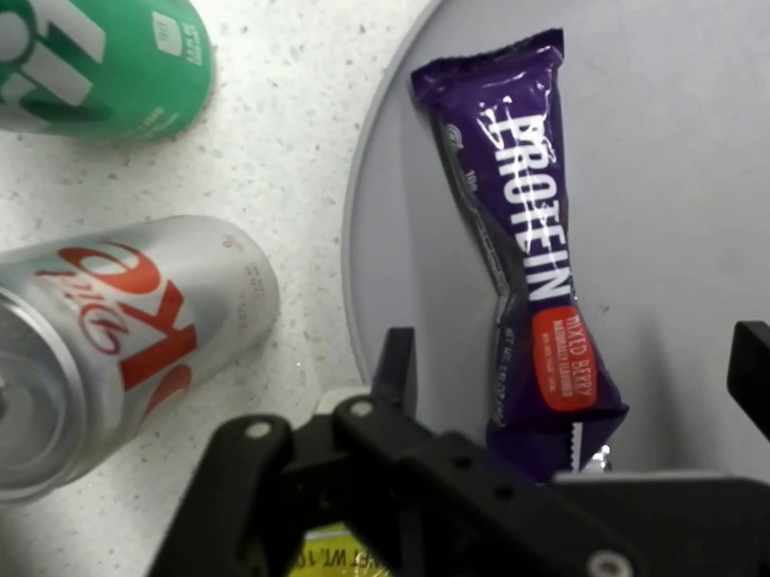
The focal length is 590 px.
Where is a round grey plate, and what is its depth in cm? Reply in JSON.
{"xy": [746, 200], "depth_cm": 19.7}
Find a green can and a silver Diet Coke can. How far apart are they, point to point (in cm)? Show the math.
Green can: pixel (105, 68), depth ~ 15.2 cm
Silver Diet Coke can: pixel (129, 320), depth ~ 13.9 cm
Gap in the image plane ~ 6.6 cm
Depth gap = 15.2 - 13.9 = 1.3 cm
Straight-line distance = sqrt(gap in the image plane**2 + depth gap**2) = sqrt(6.6**2 + 1.3**2) = 6.7 cm
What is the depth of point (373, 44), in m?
0.202
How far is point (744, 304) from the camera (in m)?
0.204
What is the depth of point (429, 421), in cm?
21.9
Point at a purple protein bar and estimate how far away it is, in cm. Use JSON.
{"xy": [526, 200], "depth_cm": 17.7}
